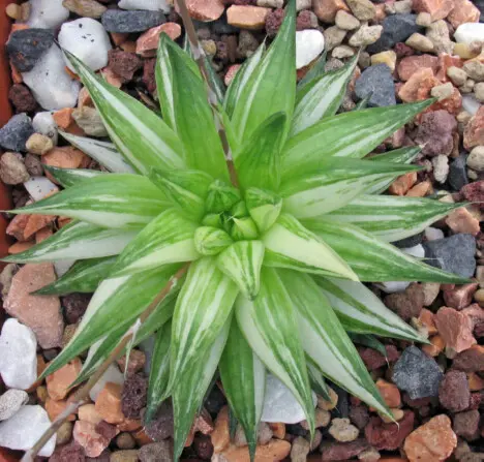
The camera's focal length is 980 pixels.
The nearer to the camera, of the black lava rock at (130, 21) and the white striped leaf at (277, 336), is the white striped leaf.
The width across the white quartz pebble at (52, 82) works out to 1.2 centimeters.
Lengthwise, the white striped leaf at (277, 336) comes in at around 2.9 centimeters.
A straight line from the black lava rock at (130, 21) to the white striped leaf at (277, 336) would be 8.4 centimeters long.
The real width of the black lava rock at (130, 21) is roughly 0.5 centimeters.
